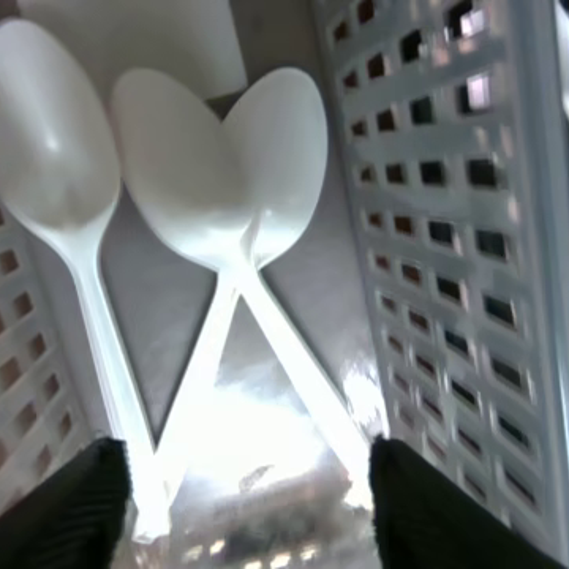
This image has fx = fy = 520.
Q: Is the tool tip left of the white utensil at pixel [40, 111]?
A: No.
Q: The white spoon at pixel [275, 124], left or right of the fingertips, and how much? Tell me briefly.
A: Probably 0.011 meters to the right.
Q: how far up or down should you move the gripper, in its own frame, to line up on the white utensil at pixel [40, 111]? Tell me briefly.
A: It's 0.053 meters up in the gripper's frame.
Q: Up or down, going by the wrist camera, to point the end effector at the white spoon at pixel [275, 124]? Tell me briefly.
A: In the picture, up.
